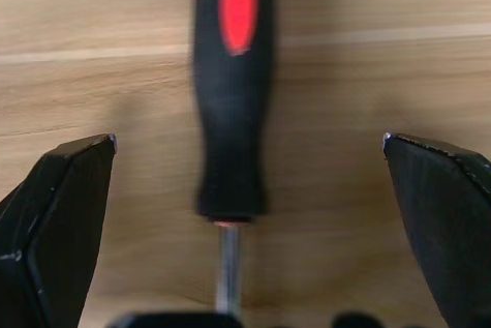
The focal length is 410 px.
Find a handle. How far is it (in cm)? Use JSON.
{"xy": [233, 43], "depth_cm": 10.9}
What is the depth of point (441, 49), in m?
0.13
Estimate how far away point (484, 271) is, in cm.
6.8
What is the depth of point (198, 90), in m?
0.11
